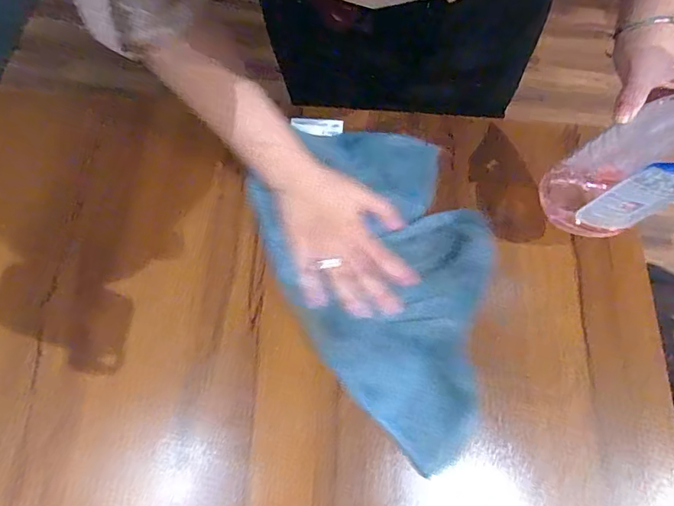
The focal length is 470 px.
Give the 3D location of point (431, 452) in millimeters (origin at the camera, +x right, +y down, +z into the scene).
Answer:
(87, 183, 431)

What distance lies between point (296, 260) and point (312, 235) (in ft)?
0.10

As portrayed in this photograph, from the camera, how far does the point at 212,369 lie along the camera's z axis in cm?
45.2

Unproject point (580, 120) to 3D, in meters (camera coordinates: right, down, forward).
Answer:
(0.341, -0.186, 0.654)

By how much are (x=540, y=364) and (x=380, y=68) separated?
0.44m

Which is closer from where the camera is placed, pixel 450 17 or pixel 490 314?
pixel 490 314

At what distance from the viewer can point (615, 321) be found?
0.49 metres

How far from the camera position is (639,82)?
1.141 ft

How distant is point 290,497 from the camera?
16.35 inches

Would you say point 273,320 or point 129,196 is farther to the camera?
point 129,196

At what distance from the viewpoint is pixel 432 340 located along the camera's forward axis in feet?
1.50

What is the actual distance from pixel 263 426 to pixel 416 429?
5.63 inches

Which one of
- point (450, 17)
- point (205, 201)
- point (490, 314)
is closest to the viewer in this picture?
point (490, 314)

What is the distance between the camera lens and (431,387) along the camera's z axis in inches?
17.54

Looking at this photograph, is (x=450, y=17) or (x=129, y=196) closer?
(x=129, y=196)

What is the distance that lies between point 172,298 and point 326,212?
180mm

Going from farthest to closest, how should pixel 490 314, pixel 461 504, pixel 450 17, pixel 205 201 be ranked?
pixel 450 17, pixel 205 201, pixel 490 314, pixel 461 504

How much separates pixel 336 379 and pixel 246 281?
13.6 cm

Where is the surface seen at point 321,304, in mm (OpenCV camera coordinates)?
(-16, 52, 469)

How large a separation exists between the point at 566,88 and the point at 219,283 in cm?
54.6

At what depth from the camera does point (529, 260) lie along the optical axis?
0.49m

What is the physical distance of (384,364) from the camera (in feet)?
1.50

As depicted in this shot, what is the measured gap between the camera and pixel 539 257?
1.638 feet
